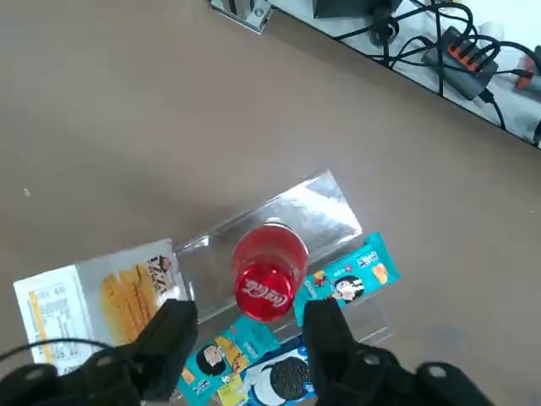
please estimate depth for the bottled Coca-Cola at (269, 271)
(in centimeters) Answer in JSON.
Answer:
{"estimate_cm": 14.3}
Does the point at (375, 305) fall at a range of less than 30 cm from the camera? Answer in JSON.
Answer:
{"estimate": false}
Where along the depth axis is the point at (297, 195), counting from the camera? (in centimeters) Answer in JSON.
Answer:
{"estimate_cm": 32.9}
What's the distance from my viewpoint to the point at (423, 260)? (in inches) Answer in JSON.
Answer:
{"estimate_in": 18.7}
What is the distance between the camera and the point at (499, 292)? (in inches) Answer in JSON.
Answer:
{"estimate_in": 18.7}
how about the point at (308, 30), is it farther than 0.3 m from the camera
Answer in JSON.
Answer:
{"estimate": true}
